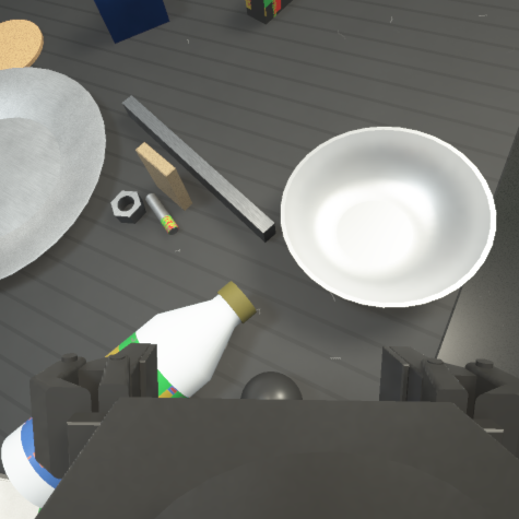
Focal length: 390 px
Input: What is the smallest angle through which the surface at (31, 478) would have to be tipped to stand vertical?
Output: About 68 deg.
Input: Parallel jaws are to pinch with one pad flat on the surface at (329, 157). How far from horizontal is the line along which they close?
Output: About 28 deg.
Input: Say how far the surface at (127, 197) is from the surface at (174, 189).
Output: About 59 millimetres.
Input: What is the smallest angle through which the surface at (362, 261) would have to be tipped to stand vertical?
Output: About 89 deg.
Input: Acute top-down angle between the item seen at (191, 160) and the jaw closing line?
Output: About 48 deg.
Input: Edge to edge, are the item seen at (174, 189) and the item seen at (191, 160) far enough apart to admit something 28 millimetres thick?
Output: No.
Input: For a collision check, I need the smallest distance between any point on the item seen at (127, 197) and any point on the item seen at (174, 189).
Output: About 19 millimetres.
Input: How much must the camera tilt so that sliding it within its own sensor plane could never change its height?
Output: About 24 deg.
